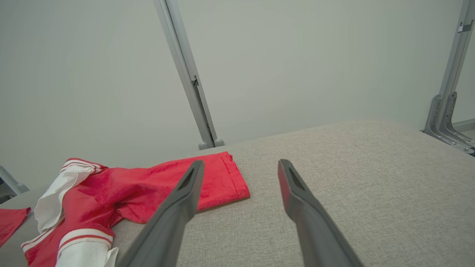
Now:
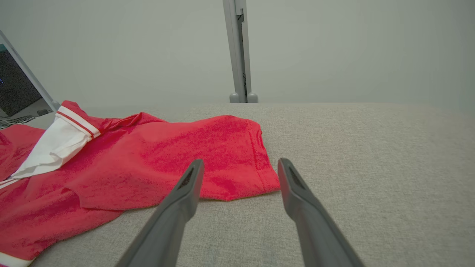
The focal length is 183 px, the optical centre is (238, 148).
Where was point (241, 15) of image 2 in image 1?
[195, 80]
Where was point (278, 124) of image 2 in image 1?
[238, 158]
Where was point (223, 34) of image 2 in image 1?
[183, 96]
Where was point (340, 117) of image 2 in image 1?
[285, 143]
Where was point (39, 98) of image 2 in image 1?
[2, 182]
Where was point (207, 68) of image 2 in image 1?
[173, 125]
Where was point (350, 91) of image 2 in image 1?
[298, 121]
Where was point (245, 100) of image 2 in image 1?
[213, 145]
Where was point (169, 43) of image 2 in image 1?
[136, 110]
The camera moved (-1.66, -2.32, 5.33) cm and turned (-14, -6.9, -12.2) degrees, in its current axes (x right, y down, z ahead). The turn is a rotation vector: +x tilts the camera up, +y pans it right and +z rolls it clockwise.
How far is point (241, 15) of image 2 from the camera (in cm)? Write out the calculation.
Match in image 1: (195, 80)
Lens distortion: small
Corrected for the turn = (195, 80) rotated by (14, 6.9, 12.2) degrees = (236, 18)
Shift in x = 236 − 241 = -5 px, too small to triangulate
Depth ≈ 53.8 cm
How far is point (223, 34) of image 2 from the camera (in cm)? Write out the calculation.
Match in image 1: (183, 96)
Lens distortion: small
Corrected for the turn = (183, 96) rotated by (14, 6.9, 12.2) degrees = (220, 36)
Shift in x = 220 − 223 = -3 px, too small to triangulate
Depth ≈ 58.1 cm
